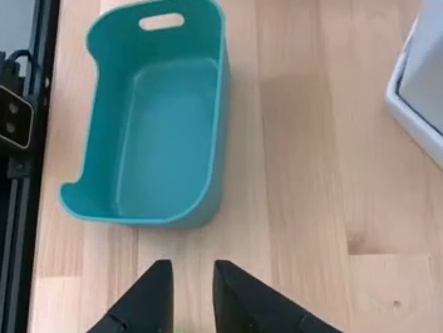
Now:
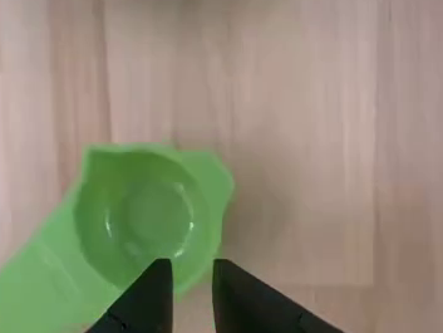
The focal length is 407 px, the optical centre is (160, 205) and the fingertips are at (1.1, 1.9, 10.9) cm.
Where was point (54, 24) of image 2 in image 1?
[112, 255]
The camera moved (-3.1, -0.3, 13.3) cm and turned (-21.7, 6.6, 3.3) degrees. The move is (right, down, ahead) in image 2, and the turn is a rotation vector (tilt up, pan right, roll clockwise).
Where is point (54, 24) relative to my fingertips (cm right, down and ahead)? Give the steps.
Same point in image 1: (112, 255)
Lens distortion: small
Corrected for the turn = (112, 255) rotated by (21.7, -6.6, -3.3) degrees = (60, 102)
Disparity in y = 102 - 24 = 78 px
Pixels from centre = 102 - 205 = -103 px
Depth = (focal length * move down - pixels from centre * move ahead) / disparity = (407 * (-0.3) - (-103) * 13.3) / 78 = (-122.1 - (-1369.9)) / 78 = 1247.8 / 78 = 16.0 cm
Right of the camera = (x - centre x) * depth / focal length = (54 - 160) * 16.0 / 407 = -4.2 cm
Down from the camera = (y - centre y) * depth / focal length = (24 - 205) * 16.0 / 407 = -7.1 cm
From the fingertips = (right, down, depth) - fingertips = (-4.2, -7.1, 16.0) - (1.1, 1.9, 10.9) = (-5.3, -9.0, 5.1) cm
Between the fingers? no
